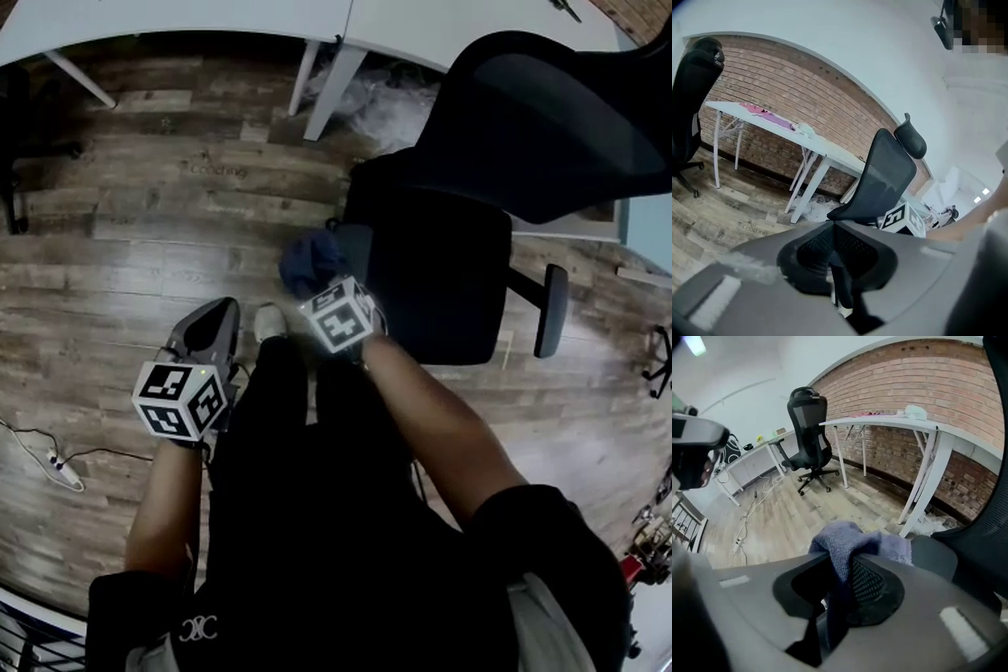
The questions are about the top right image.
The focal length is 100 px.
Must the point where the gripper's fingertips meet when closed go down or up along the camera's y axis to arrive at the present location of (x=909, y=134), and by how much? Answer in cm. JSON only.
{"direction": "up", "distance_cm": 25.7}

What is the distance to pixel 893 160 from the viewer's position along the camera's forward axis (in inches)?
20.98

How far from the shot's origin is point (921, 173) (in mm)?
1963

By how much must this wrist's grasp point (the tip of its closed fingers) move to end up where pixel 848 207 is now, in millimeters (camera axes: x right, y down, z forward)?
(45, 142, 375)

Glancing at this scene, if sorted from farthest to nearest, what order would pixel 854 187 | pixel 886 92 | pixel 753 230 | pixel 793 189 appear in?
pixel 854 187 → pixel 793 189 → pixel 886 92 → pixel 753 230

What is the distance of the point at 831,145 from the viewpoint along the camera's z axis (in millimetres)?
878

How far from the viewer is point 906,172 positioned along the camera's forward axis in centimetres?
61.9

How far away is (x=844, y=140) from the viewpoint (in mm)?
1163

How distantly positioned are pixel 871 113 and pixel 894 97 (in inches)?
12.60

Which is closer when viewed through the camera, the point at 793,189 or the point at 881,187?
the point at 881,187

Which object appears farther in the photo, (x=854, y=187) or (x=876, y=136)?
(x=854, y=187)

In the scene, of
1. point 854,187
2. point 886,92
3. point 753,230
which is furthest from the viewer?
point 854,187

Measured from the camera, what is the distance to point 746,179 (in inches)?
32.92

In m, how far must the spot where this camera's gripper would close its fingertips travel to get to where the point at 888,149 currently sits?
0.49

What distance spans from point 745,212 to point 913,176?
1.40m

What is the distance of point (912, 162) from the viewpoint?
630 mm

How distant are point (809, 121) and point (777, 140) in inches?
15.67

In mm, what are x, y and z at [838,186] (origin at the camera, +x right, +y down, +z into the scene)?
(-23, 283, 1474)

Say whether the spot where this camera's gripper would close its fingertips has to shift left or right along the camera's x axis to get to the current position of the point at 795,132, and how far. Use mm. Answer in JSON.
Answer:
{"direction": "left", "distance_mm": 267}

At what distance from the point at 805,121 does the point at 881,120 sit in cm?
90.2

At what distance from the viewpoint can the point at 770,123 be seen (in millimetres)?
461

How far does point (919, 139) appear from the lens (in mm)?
561

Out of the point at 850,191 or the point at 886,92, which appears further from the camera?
the point at 850,191

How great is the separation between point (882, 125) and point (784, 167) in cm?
135.0

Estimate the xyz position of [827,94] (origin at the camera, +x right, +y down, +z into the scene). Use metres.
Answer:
(-0.117, -0.745, 0.880)

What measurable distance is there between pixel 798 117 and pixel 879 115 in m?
0.93

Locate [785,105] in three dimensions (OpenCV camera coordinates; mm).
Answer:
(-525, -628, 819)
